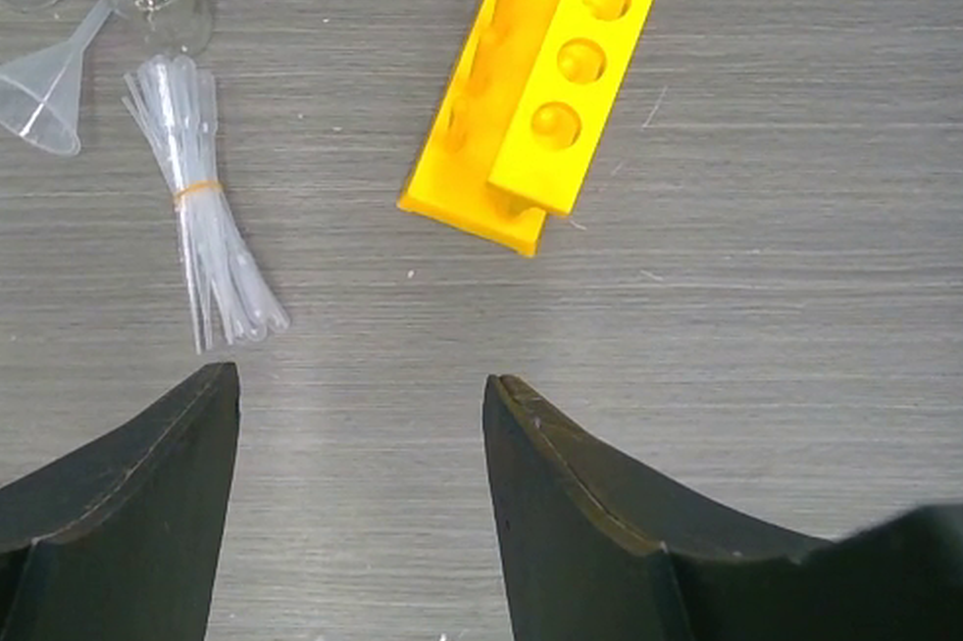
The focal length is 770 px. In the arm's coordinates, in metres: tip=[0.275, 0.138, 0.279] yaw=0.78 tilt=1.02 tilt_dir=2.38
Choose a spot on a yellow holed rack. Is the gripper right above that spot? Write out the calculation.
Yellow holed rack: at (557, 26)
Spot straight below the gripper: (385, 405)
Gap right in the image ~ 0.077 m
Gap up in the image ~ 0.166 m
Image right, in the arm's axes = (cos(yaw), sin(yaw)) = (cos(0.78), sin(0.78)) = (0.711, 0.703)
Image up, in the arm's axes = (-sin(yaw), cos(yaw)) = (-0.703, 0.711)
Move = gap right * image right + gap up * image up = 0.077 * (0.711, 0.703) + 0.166 * (-0.703, 0.711) = (-0.062, 0.172) m
Goal = tip + move = (0.275, 0.138) + (-0.062, 0.172) = (0.213, 0.310) m
Length of the move = sqrt((-0.062)**2 + 0.172**2) = 0.183 m
Lined up (within 0.02 m)? 0.183 >= 0.02, so no
